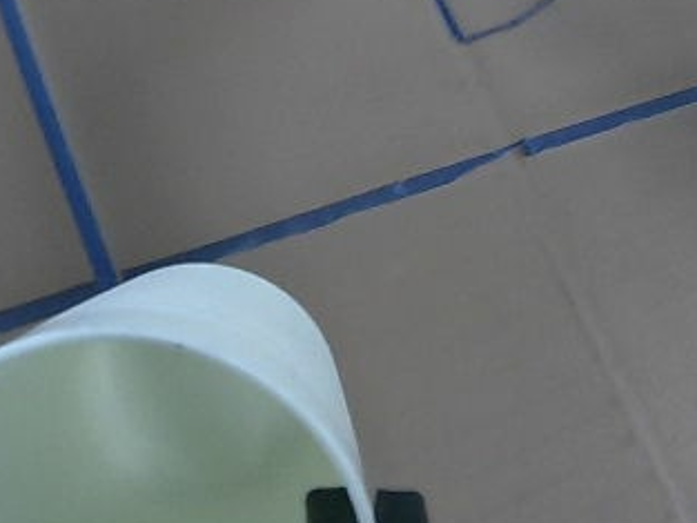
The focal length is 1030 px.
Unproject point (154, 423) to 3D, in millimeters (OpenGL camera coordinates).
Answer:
(-42, -35, -224)

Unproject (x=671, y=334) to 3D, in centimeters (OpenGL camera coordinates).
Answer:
(18.0, -4.0, -59.1)

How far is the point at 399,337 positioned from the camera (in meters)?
0.53

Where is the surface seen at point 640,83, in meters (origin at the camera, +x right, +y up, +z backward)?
(0.181, 0.111, -0.646)

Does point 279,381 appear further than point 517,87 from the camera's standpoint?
No

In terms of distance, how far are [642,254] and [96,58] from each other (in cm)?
32.5

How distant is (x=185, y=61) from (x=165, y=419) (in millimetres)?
351

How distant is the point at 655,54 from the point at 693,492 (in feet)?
0.89

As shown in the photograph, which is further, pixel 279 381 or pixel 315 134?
pixel 315 134

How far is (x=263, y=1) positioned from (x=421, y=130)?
115mm

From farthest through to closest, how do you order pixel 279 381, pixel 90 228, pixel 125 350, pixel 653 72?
1. pixel 653 72
2. pixel 90 228
3. pixel 125 350
4. pixel 279 381

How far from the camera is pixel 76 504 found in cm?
21.1

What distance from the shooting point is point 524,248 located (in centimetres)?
57.7

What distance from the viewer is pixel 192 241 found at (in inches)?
20.12

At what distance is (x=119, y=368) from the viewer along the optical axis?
220 millimetres

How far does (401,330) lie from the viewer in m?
0.54

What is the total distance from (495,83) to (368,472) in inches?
9.57

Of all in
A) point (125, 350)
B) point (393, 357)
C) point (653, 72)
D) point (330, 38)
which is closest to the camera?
point (125, 350)

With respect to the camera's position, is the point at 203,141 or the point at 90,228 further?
the point at 203,141

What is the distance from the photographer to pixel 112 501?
217 mm

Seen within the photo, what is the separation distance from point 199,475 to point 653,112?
493mm

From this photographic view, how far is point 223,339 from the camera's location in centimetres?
16.1

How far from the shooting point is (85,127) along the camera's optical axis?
51.1 centimetres
